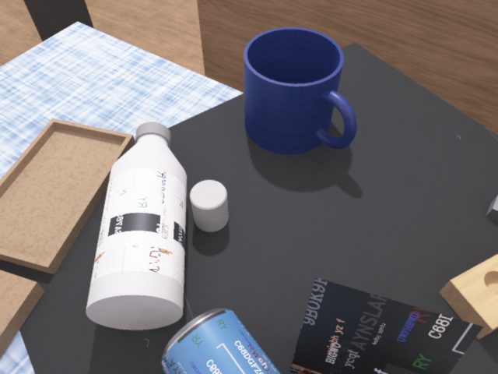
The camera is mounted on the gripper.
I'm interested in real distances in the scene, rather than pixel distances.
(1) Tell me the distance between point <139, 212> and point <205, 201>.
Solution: 54 millimeters
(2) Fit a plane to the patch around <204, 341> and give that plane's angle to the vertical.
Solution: 89°
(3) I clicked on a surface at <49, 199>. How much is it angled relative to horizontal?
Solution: 0°
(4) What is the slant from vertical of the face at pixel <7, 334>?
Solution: 0°
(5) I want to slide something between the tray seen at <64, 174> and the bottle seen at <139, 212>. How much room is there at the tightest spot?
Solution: 20 millimeters
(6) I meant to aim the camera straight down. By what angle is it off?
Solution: 38°
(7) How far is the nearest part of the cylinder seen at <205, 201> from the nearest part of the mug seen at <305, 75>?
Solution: 76 millimeters
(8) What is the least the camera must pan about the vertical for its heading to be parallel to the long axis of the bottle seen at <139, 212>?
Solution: 4°
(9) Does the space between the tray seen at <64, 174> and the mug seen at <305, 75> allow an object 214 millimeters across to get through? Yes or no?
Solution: No
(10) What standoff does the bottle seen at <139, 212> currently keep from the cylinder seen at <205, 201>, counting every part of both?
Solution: 4 millimeters
